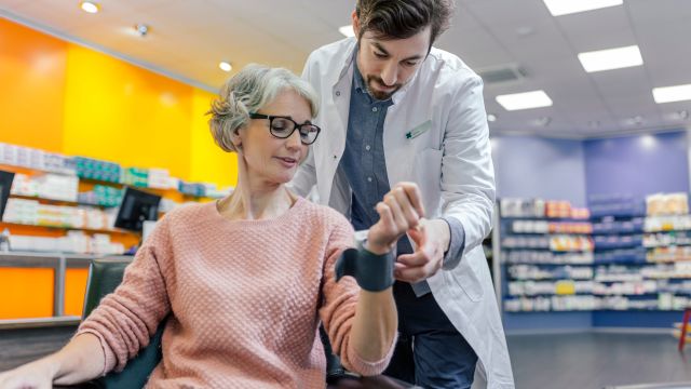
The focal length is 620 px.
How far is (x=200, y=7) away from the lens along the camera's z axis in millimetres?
6207

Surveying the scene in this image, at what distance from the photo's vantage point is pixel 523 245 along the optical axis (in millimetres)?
11109

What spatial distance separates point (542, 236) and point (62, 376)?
1094 centimetres

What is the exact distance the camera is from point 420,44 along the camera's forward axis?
4.65 ft

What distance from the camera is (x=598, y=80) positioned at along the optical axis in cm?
839

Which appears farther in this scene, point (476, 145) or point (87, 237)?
point (87, 237)

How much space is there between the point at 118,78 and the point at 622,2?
575 cm

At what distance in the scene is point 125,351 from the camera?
137 centimetres

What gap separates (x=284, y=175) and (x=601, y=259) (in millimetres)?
10907

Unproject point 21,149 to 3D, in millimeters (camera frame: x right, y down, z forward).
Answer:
(-3358, -464, 6391)

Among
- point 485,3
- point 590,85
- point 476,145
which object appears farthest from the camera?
point 590,85

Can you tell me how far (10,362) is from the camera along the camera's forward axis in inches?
94.8

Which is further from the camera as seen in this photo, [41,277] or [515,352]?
[515,352]

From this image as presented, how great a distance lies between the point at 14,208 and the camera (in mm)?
6324

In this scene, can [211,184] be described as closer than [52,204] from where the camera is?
No

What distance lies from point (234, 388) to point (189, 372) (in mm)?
122

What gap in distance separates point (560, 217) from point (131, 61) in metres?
7.84

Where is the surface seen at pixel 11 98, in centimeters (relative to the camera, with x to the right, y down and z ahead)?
(-350, -100, 647)

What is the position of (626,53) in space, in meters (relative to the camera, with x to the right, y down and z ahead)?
(3.36, -1.68, 7.37)

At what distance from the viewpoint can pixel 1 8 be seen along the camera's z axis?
636 cm

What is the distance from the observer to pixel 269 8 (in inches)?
244

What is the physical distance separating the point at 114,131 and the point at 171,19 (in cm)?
176

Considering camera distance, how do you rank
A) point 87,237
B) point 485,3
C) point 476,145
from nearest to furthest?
point 476,145 → point 485,3 → point 87,237
